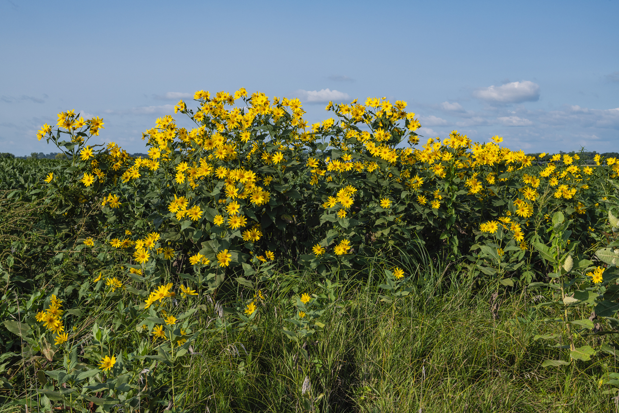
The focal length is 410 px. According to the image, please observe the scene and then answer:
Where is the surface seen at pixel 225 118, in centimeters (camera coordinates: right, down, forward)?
(-72, -75, 344)

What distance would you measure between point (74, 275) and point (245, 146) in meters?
1.80

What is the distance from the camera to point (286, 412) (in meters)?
2.09

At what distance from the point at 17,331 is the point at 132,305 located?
0.65m

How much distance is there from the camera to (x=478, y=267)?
3.54 metres

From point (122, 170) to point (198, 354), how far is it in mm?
2568

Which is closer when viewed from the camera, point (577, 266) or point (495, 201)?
point (577, 266)

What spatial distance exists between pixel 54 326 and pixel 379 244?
2.39 m

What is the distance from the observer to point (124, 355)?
7.79 feet

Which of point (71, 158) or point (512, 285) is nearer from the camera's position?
point (512, 285)

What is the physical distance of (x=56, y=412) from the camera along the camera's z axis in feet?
6.48

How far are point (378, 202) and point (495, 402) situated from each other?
1771 mm

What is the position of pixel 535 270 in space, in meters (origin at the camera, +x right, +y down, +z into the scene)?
(2.21, 0.63, 3.96)

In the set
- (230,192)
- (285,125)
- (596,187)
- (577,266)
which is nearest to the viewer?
(577,266)

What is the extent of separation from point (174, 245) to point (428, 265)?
227 cm

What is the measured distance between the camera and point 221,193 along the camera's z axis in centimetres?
323

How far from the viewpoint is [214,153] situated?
3150 millimetres

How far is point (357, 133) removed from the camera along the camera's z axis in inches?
143

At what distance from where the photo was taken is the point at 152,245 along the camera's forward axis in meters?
3.08

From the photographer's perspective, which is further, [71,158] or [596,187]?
[596,187]

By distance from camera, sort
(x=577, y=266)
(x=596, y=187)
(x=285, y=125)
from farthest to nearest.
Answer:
1. (x=596, y=187)
2. (x=285, y=125)
3. (x=577, y=266)

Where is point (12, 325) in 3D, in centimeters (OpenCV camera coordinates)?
(-158, 63, 216)

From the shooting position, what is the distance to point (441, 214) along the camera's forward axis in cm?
354
